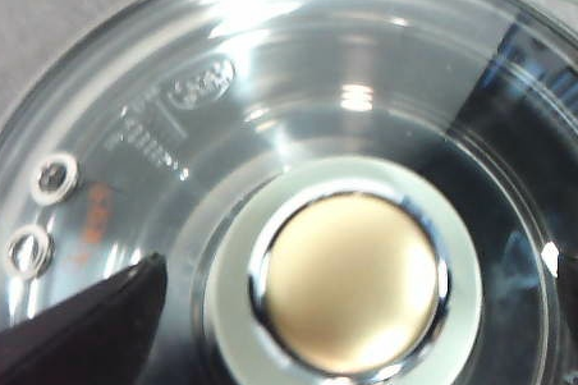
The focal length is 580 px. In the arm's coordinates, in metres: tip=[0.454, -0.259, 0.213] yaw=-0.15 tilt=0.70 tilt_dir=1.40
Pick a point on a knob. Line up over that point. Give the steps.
Knob: pixel (347, 285)
Where the gripper would land: (362, 270)
Error right in the picture ≈ -0.004 m
Error up in the picture ≈ -0.004 m
Picture right, in the arm's axes = (cos(yaw), sin(yaw)) = (cos(-0.15), sin(-0.15)) = (0.989, -0.149)
Picture up, in the arm's axes = (-sin(yaw), cos(yaw)) = (0.149, 0.989)
Move = error right × picture right + error up × picture up = -0.004 × (0.989, -0.149) + (-0.004) × (0.149, 0.989) = (-0.005, -0.003) m
Target = tip + move = (0.454, -0.259) + (-0.005, -0.003) = (0.449, -0.262) m
Length of the move = √((-0.005)² + (-0.003)²) = 0.006 m
Lined up before the move (within 0.02 m)? 0.006 < 0.02, so yes
